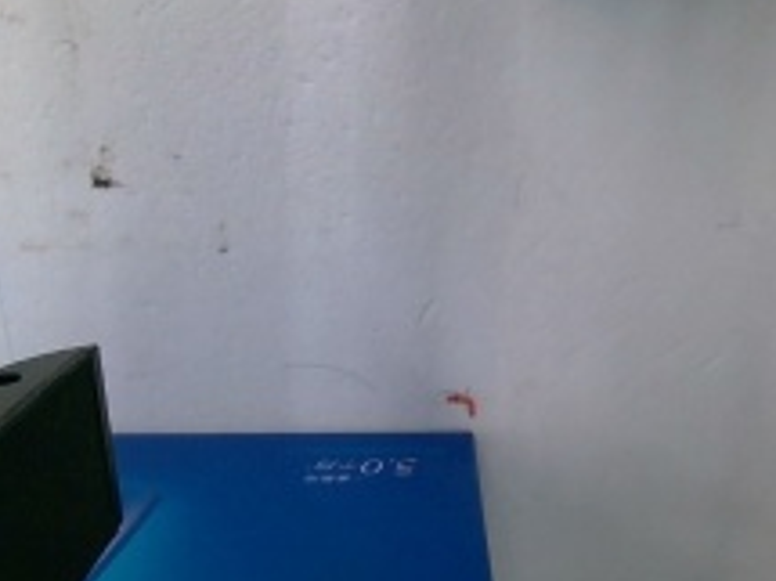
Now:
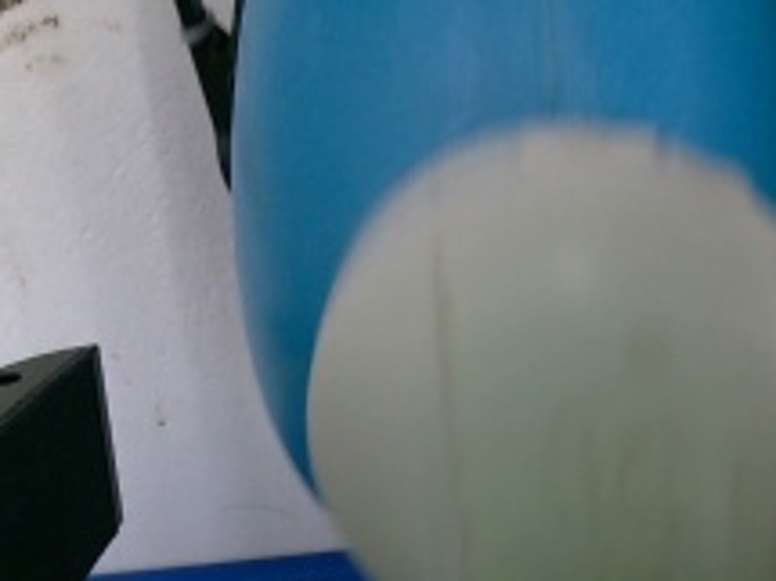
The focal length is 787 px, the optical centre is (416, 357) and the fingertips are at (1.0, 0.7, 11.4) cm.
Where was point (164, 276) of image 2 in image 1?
[250, 57]
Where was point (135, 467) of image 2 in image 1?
[185, 301]
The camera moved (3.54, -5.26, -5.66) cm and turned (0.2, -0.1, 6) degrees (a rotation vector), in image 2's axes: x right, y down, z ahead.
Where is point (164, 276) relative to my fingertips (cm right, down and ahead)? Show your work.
In image 1: (250, 57)
Lens distortion: small
Without the rotation = (250, 57) rotated by (-0.2, 0.1, -6) degrees = (221, 79)
Disparity in y = 79 − 276 = -197 px
Pixels from centre = 79 − 357 = -278 px
Depth = (focal length × move down − pixels from centre × move ahead) ÷ disparity = (787 × (-5.26) − (-278) × (-5.66)) ÷ (-197) = (-4139.62 − 1573.48) ÷ (-197) = -5713.1 ÷ (-197) = 29.0 cm
Right of the camera = (x − centre x) × depth ÷ focal length = (164 − 416) × 29.0 ÷ 787 = -9.3 cm
Down from the camera = (y − centre y) × depth ÷ focal length = (276 − 357) × 29.0 ÷ 787 = -3.0 cm
From the fingertips = (right, down, depth) − fingertips = (-9.3, -3.0, 29.0) − (1.0, 0.7, 11.4) = (-10.3, -3.7, 17.6) cm
Would closing now pinch that exact spot? no
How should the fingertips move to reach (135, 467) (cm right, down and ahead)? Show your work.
In image 1: (185, 301)
Lens distortion: small
Without the rotation = (185, 301) rotated by (-0.2, 0.1, -6) degrees = (182, 328)
Disparity in y = 328 − 467 = -139 px
Pixels from centre = 328 − 357 = -29 px
Depth = (focal length × move down − pixels from centre × move ahead) ÷ disparity = (787 × (-5.26) − (-29) × (-5.66)) ÷ (-139) = (-4139.62 − 164.14) ÷ (-139) = -4303.76 ÷ (-139) = 31.0 cm
Right of the camera = (x − centre x) × depth ÷ focal length = (135 − 416) × 31.0 ÷ 787 = -11.1 cm
Down from the camera = (y − centre y) × depth ÷ focal length = (467 − 357) × 31.0 ÷ 787 = 4.3 cm
From the fingertips = (right, down, depth) − fingertips = (-11.1, 4.3, 31.0) − (1.0, 0.7, 11.4) = (-12.1, 3.6, 19.6) cm
Would closing now pinch that exact spot? no
